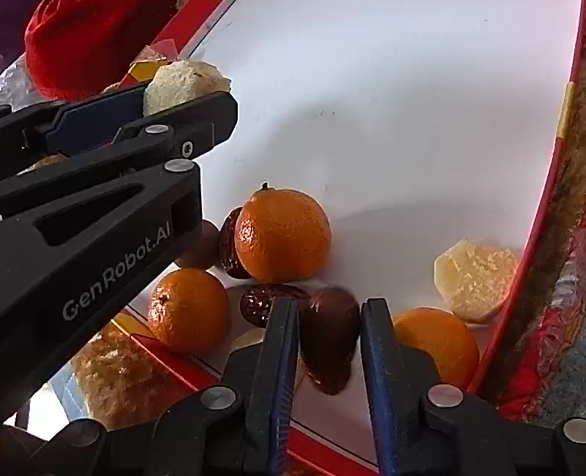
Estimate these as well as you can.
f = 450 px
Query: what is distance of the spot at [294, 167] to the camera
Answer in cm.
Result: About 20.3cm
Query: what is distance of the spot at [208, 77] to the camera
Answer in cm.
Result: About 15.6cm
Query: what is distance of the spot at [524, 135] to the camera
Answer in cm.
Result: About 15.4cm
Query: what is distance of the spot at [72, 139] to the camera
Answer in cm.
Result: About 14.3cm
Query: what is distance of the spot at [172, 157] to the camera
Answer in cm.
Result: About 12.0cm
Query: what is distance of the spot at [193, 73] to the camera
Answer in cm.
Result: About 15.4cm
